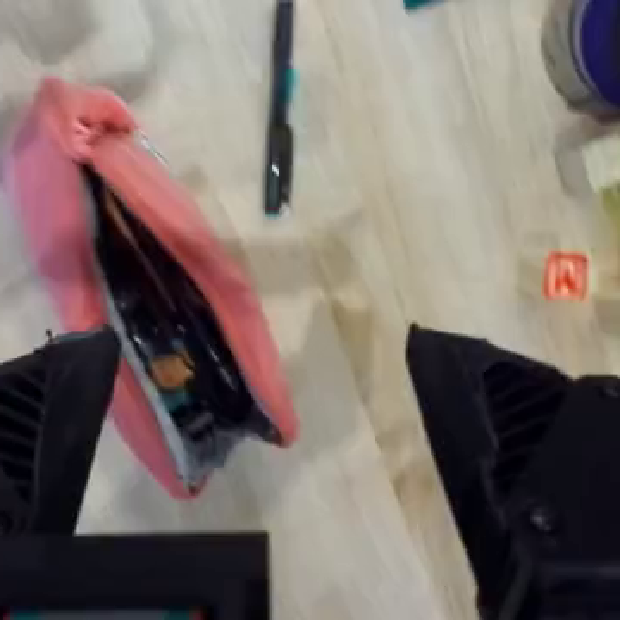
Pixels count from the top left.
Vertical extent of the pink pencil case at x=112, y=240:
10.2 cm
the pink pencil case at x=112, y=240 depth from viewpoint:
31.4 cm
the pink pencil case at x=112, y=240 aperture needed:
8.6 cm
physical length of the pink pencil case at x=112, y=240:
23.1 cm
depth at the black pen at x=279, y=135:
38.2 cm
